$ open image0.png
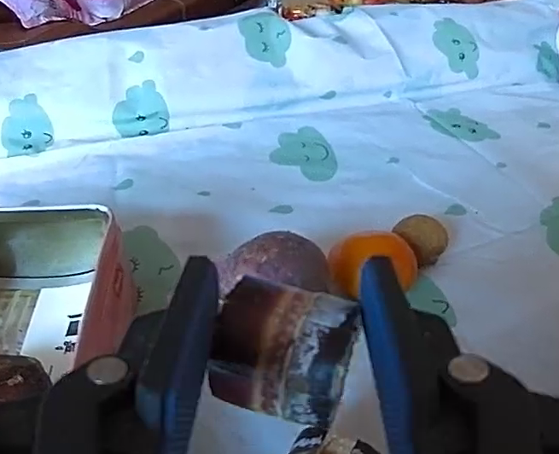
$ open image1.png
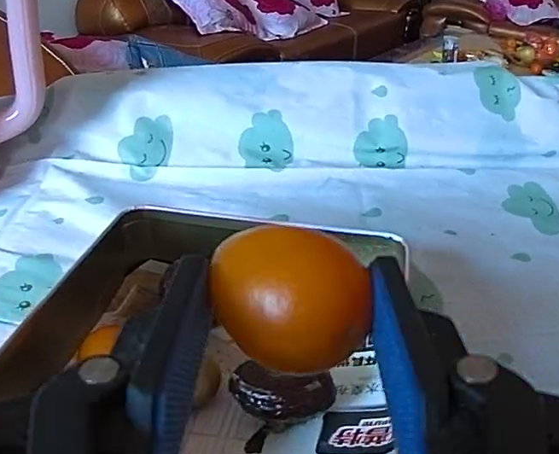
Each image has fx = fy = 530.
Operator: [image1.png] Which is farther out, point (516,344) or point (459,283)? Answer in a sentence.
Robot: Between point (516,344) and point (459,283), the greater distance from the camera belongs to point (459,283).
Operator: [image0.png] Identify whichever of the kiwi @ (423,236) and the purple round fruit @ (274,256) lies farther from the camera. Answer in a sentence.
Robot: Of the kiwi @ (423,236) and the purple round fruit @ (274,256), the one farther from the camera is the kiwi.
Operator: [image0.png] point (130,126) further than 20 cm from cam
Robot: yep
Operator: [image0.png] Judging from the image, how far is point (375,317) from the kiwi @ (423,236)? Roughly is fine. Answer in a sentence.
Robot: A straight line from point (375,317) to the kiwi @ (423,236) would be 15 cm long.
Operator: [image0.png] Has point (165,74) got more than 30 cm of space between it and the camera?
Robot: yep
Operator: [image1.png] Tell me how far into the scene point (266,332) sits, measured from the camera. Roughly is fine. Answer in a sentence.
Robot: From the lens, point (266,332) is about 11 cm away.
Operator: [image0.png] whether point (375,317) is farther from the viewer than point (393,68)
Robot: nope
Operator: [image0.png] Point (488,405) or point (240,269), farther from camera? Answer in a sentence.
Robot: For point (488,405) versus point (240,269), the deeper object is point (240,269).
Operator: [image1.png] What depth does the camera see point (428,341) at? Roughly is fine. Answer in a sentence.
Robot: Point (428,341) sits 9 cm from the camera.
